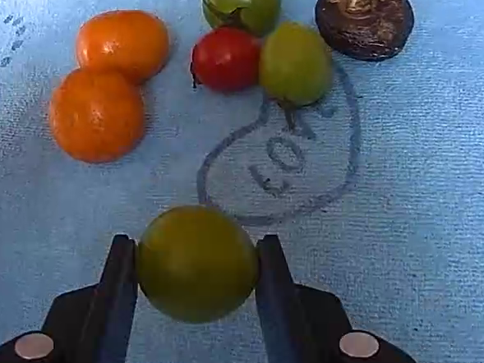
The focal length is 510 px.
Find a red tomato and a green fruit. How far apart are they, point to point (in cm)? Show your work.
Red tomato: at (227, 56), depth ≈ 19.8 cm
Green fruit: at (195, 259), depth ≈ 11.0 cm
Gap in the image plane ≈ 5.9 cm
Depth gap = 19.8 - 11.0 = 8.8 cm
Straight-line distance = √(gap in the image plane² + depth gap²) = √(5.9² + 8.8²) = 10.6 cm
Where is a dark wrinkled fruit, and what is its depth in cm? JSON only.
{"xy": [363, 18], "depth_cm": 18.8}
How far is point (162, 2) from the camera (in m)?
0.263
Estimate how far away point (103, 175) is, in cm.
20.2
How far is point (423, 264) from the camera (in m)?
0.142
